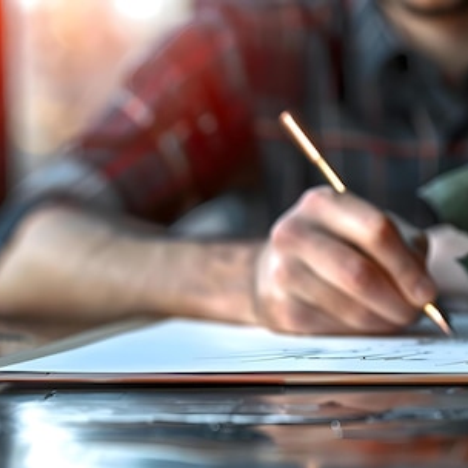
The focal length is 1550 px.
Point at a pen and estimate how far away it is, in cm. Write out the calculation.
Pixel: (342, 190)
Opposite edges: (280, 113), (451, 334)
Size in the image = sqrt((451 - 280)**2 + (334 - 113)**2) = 279 px
Physical size ~ 14.2 cm
Distance from the camera = focal length * physical size / size in the image = 1550 * 14.2 / 279 = 78.9 cm
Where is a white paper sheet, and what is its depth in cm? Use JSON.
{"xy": [308, 351], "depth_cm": 72.8}
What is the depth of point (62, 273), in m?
1.059
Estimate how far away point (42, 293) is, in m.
1.067
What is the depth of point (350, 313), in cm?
79.9
